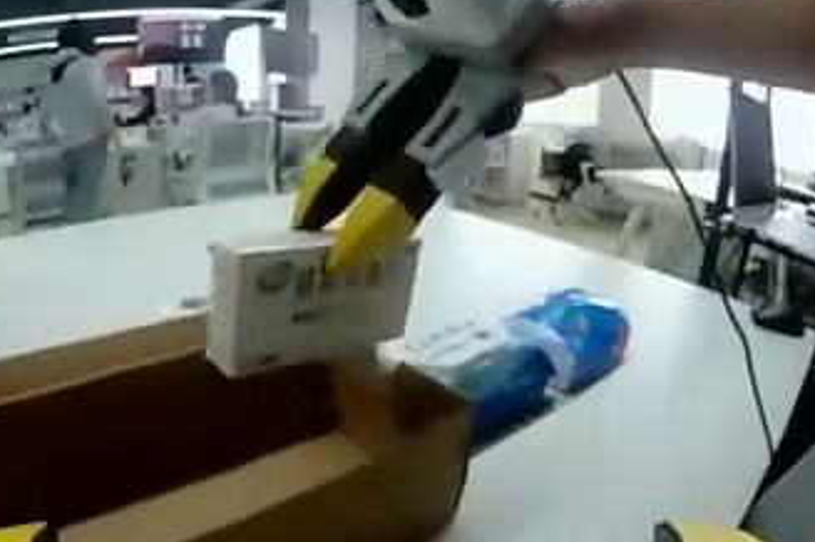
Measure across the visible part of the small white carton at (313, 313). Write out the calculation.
Actual span ≈ 6.6 cm
Edge pixels: (313, 234), (313, 361)
Span in pixels = 361 - 234 = 127 px
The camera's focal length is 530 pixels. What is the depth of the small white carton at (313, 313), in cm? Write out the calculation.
Distance = focal length · actual span / span in pixels = 530 · 6.6 / 127 = 27.5 cm
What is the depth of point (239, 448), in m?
0.37
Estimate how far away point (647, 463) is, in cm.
35.8
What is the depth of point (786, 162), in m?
2.81
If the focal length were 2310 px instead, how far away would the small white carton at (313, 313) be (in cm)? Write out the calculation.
Distance = focal length · actual span / span in pixels = 2310 · 6.6 / 127 = 120.0 cm
